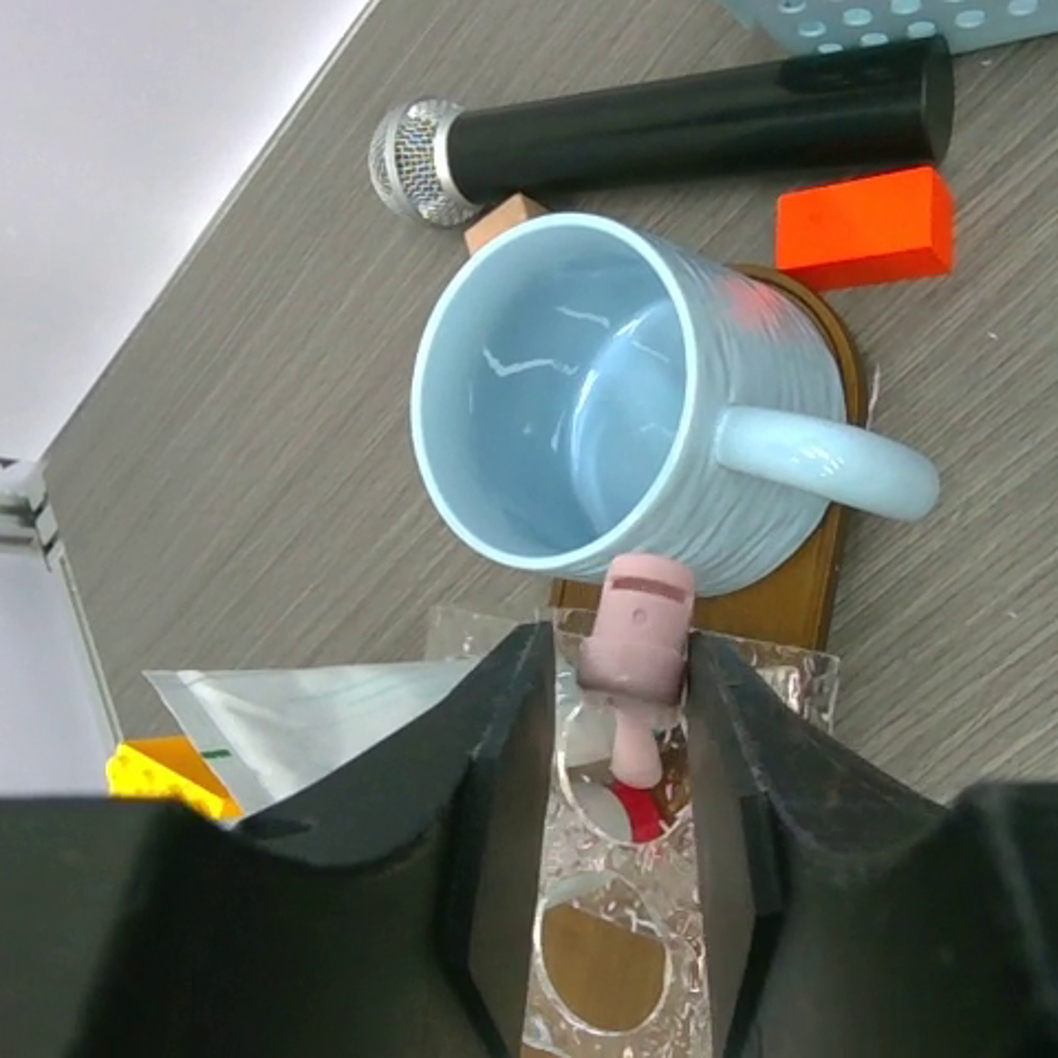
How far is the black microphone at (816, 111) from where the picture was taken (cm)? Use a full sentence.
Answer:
The camera is separated from the black microphone at (816, 111) by 29.7 centimeters.
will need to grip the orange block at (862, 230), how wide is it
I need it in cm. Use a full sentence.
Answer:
The physical width of the orange block at (862, 230) comes out to 3.2 centimeters.
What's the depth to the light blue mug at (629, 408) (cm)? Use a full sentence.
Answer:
The camera is separated from the light blue mug at (629, 408) by 31.9 centimeters.
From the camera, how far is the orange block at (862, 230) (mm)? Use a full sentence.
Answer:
From the lens, the orange block at (862, 230) is about 291 millimeters away.
